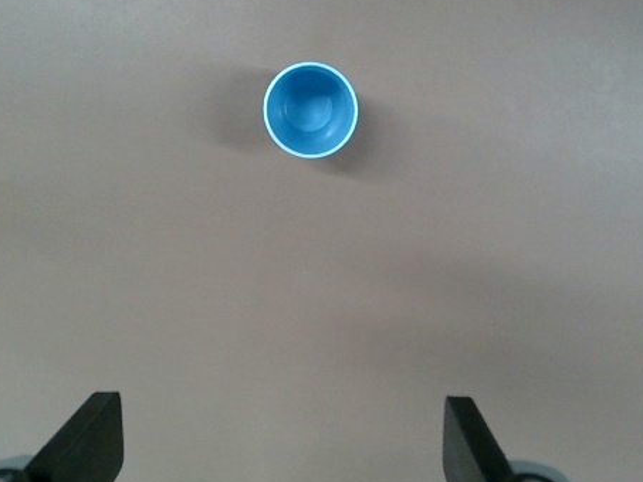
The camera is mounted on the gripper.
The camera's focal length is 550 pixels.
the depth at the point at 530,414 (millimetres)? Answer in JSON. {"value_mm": 642}
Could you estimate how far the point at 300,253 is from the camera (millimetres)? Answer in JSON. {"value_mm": 590}
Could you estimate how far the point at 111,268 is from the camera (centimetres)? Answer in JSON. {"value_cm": 59.1}
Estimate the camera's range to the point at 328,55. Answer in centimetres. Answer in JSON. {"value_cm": 53.8}
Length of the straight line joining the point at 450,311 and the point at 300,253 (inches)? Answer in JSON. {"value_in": 7.0}
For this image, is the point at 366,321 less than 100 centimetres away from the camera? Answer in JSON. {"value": true}
